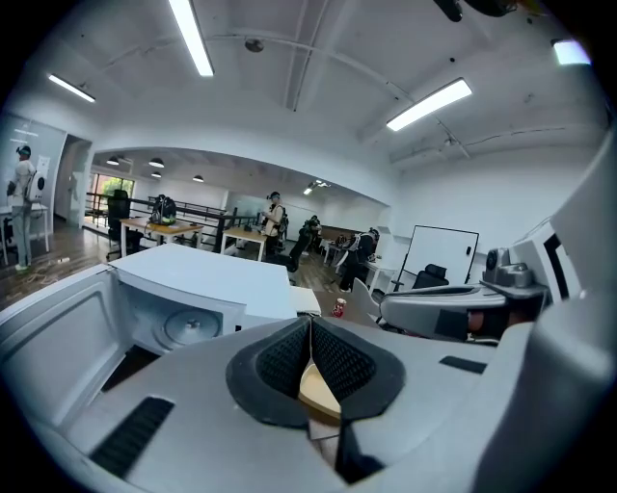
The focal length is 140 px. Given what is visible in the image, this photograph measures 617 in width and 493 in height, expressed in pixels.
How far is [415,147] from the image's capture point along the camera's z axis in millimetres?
2161

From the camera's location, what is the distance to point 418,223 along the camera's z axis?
2426mm

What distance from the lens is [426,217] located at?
2.274 meters

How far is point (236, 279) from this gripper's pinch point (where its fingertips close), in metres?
0.278

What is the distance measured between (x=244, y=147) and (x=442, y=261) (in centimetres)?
385.2

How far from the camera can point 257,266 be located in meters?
0.448

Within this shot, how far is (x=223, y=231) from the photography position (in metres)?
2.345

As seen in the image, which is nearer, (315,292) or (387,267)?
(315,292)

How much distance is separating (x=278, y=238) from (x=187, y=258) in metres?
2.620

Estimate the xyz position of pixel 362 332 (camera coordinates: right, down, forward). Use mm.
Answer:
(32, 51, 74)

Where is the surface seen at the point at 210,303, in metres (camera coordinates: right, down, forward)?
(-0.182, 0.108, 0.230)

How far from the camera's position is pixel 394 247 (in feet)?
9.780

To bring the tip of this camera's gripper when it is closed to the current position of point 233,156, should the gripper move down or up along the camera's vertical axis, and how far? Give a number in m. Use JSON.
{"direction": "up", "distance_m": 1.675}

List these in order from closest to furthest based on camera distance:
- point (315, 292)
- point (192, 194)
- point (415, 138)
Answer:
point (315, 292), point (415, 138), point (192, 194)

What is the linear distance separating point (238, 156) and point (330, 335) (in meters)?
2.987

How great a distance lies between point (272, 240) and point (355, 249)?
5.392 feet

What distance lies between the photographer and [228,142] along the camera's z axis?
6.911 feet

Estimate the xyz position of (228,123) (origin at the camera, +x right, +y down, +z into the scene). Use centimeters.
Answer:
(-149.6, -226.9, 201.6)

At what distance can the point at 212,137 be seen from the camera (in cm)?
200.8

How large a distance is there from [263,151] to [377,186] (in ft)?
8.097

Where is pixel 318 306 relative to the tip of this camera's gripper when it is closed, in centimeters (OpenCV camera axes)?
(4.4, 27.1, 62.4)

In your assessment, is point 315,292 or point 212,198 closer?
point 315,292

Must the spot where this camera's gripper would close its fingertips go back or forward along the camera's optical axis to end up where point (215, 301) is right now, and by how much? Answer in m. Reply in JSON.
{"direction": "forward", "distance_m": 0.121}

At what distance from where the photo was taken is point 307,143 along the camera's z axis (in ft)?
8.024

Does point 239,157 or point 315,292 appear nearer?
point 315,292

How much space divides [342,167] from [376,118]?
1.134m

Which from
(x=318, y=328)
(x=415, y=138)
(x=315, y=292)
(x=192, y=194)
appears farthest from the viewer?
(x=192, y=194)
